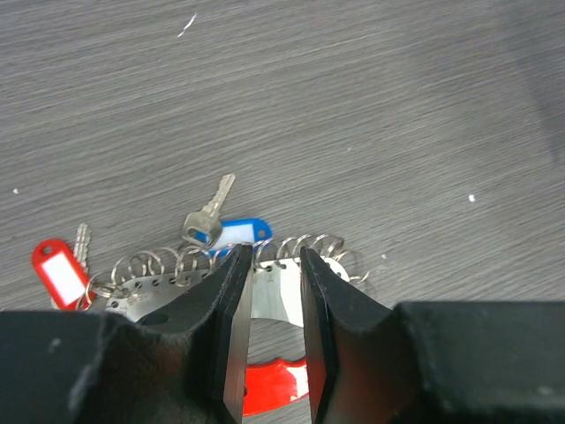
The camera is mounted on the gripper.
Operator: In the camera frame (x right, y down, z forward), what are the coordinates of the silver key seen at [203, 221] if the origin is placed at the point where the gripper's fingertips meet? Use inches.
Robot: (-1.9, -0.5, 2.9)
Operator: Describe the red curved tag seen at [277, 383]'s position with the gripper's fingertips as the reference point: three values x, y, z in inches, camera axes x right, y down, z forward.
Robot: (0.0, 3.3, 2.3)
